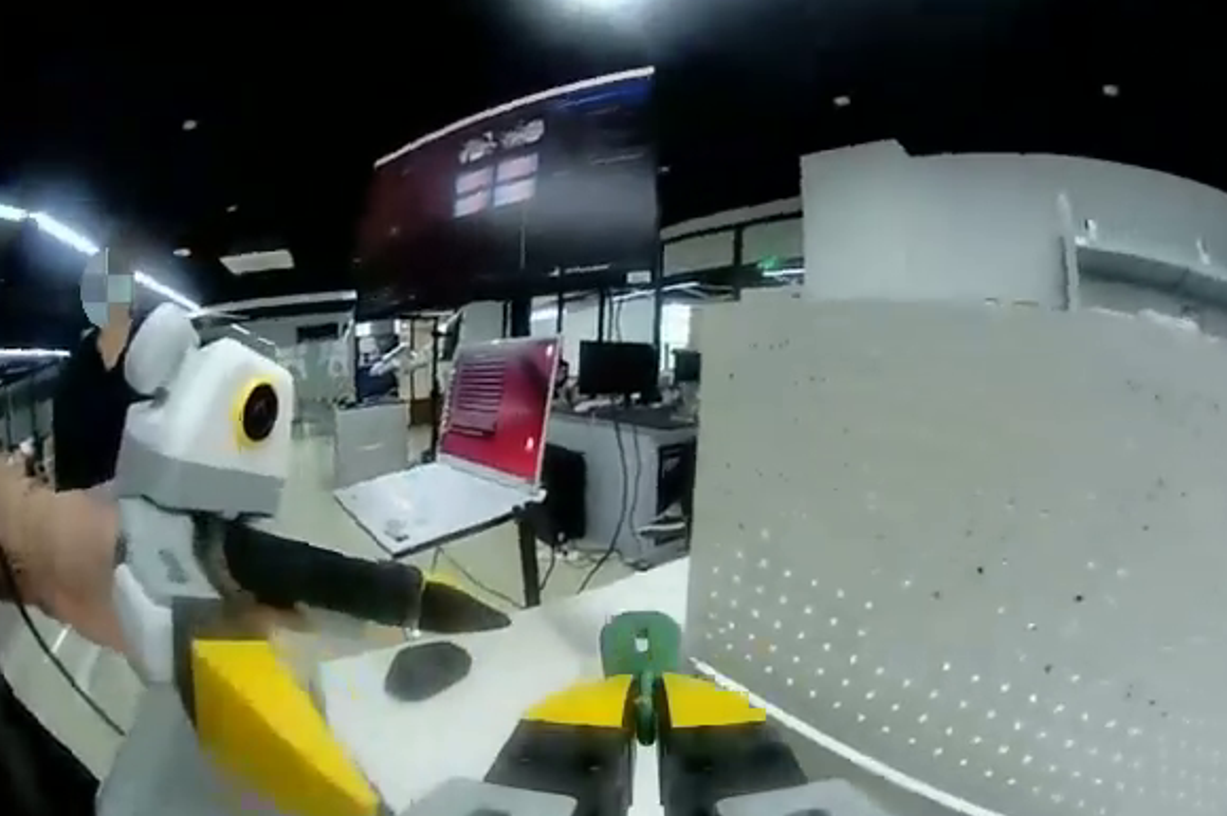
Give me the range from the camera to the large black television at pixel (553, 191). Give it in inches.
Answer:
21.4 inches
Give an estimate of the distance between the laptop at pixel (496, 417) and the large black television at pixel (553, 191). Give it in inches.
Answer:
15.3 inches
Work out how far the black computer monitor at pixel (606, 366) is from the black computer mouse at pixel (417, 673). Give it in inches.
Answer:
107.3 inches
